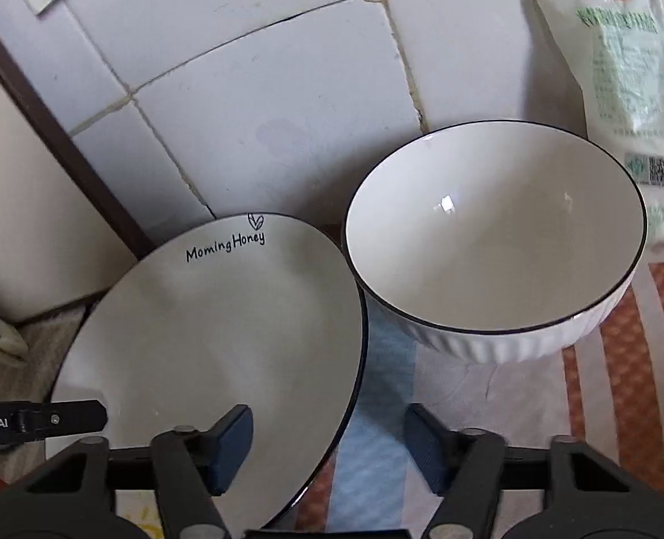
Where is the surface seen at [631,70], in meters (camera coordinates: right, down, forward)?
(0.120, -0.085, 0.124)

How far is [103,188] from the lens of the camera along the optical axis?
0.796 feet

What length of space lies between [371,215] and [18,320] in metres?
0.39

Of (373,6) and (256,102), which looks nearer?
(373,6)

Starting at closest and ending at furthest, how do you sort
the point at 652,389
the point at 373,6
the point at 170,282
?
the point at 652,389 → the point at 373,6 → the point at 170,282

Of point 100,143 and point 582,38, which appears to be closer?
point 582,38

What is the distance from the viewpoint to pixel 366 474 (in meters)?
0.15

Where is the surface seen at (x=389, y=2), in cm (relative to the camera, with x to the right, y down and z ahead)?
(2.5, -11.9, 15.8)

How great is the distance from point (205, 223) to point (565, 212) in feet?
0.71

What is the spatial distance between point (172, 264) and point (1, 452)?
0.21 meters

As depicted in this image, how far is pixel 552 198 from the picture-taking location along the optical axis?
0.16 m

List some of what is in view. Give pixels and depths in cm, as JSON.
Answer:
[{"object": "white ribbed bowl", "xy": [496, 244], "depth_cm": 18.0}, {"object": "tiled wall", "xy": [247, 69], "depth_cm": 19.1}, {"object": "white plate", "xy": [213, 335], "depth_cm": 22.3}]

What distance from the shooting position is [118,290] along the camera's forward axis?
248 millimetres

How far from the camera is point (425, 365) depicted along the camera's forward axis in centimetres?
17.2

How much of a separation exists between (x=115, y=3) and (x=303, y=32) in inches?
3.91

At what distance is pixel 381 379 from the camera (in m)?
0.17

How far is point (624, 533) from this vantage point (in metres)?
0.04

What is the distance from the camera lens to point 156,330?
9.30 inches
